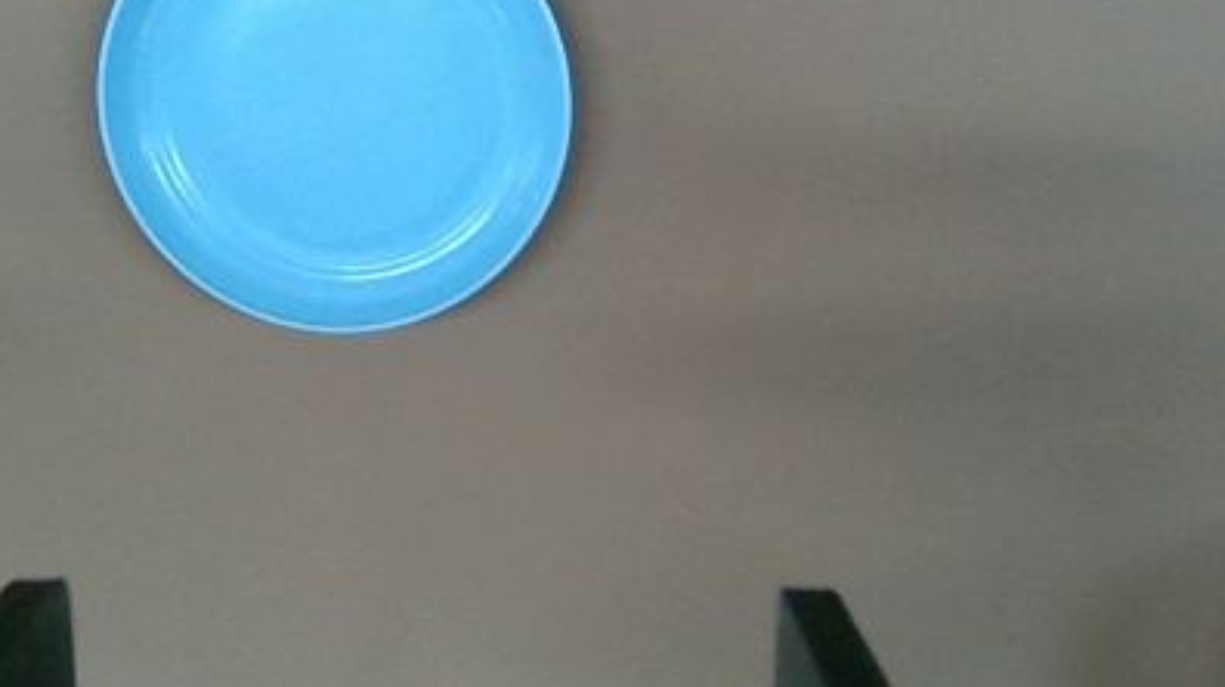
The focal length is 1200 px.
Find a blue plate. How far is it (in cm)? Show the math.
Location: (338, 97)
Opposite edges: (97, 100), (573, 100)
Size in the image = 573 - 97 = 476 px
Physical size ≈ 20.1 cm
Depth = focal length · physical size / size in the image = 1200 · 20.1 / 476 = 50.7 cm
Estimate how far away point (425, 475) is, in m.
0.566
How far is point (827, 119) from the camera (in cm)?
52.4
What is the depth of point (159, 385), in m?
0.556
